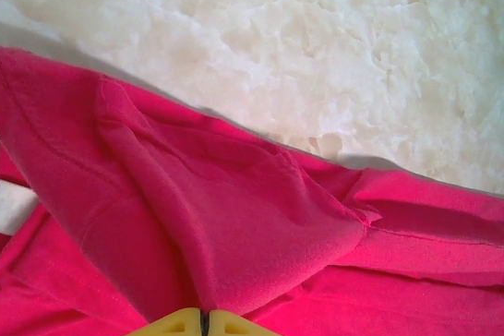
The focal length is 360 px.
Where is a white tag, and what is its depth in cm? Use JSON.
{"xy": [12, 202], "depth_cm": 18.9}
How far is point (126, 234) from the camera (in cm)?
14.7
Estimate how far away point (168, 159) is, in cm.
21.6
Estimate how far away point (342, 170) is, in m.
0.304
